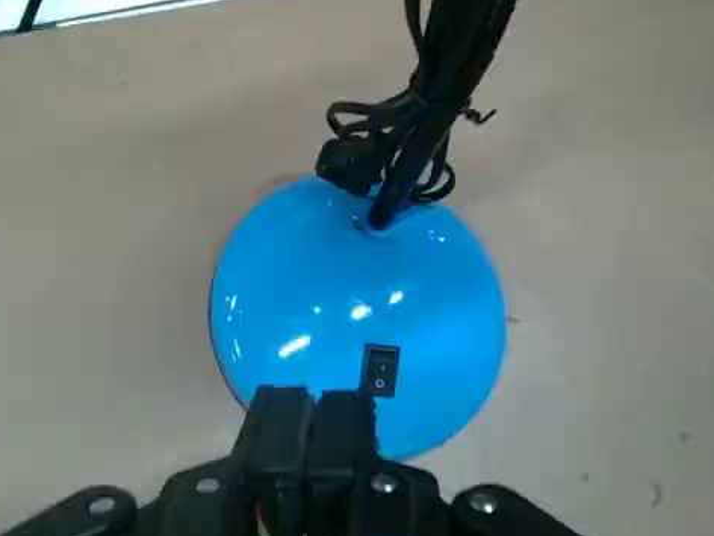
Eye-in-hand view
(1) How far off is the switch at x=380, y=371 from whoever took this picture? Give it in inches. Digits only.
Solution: 9.3
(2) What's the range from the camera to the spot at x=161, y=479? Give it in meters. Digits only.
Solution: 0.234
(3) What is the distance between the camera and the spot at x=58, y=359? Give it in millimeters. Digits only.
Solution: 241
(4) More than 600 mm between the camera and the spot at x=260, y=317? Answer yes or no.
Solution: no
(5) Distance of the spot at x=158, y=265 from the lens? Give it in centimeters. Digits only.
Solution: 26.5
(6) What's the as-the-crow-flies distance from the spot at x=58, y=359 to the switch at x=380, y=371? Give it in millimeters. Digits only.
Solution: 133
